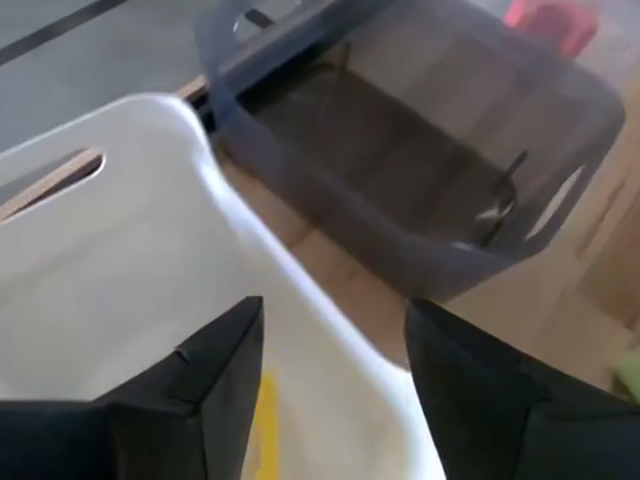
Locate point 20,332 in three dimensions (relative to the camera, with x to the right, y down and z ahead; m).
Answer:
(-0.148, 0.046, 0.206)

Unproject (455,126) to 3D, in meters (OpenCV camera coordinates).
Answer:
(0.098, -0.083, 0.318)

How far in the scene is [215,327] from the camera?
0.085m

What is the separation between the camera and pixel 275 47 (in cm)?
28.5

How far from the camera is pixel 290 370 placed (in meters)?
0.218

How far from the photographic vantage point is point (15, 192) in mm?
188

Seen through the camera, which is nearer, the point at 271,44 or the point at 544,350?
the point at 544,350

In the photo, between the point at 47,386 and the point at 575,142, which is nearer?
the point at 47,386

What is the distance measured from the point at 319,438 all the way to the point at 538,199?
212 mm

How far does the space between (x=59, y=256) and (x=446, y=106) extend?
0.905 feet

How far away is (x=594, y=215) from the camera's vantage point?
295mm

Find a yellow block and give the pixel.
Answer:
(263, 416)

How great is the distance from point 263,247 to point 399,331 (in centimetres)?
9.3

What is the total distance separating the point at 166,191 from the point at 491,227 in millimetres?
201

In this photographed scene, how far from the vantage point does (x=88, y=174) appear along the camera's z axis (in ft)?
0.671

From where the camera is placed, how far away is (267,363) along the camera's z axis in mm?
218

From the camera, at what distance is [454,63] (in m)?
0.348
